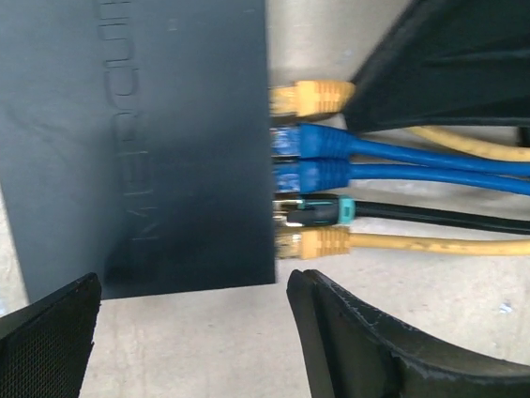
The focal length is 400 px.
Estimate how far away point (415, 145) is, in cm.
17.6
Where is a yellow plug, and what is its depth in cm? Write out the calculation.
Pixel: (310, 99)
Edges: (311, 80), (312, 116)
Size in pixels = √((312 - 311)² + (116 - 80)²) = 36 px
Real size ≈ 1.3 cm
Depth = focal length × real size / size in pixels = 400 × 1.3 / 36 = 14.4 cm
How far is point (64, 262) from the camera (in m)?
0.153
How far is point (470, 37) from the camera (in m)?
0.119
